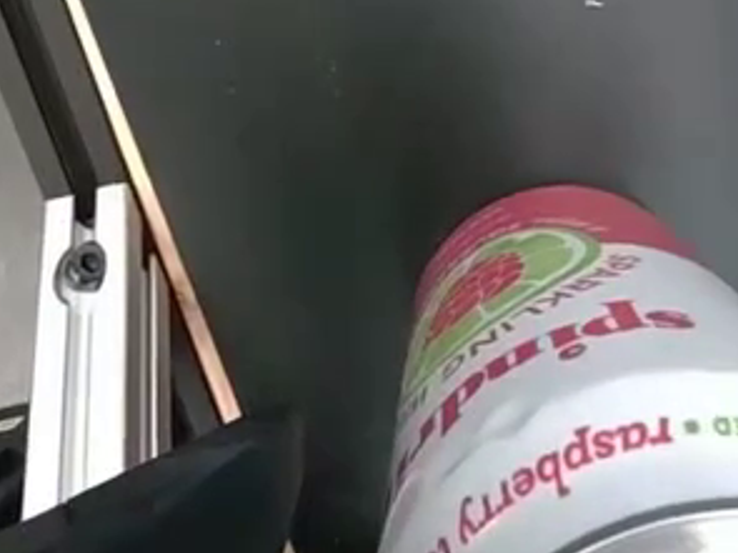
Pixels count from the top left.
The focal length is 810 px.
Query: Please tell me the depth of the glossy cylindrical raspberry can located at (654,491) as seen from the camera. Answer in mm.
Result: 72
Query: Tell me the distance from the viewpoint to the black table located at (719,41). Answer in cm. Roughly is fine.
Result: 17
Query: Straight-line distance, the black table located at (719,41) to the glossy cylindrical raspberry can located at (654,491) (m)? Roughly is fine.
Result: 0.13
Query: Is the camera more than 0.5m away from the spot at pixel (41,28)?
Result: No
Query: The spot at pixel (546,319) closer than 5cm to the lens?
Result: No
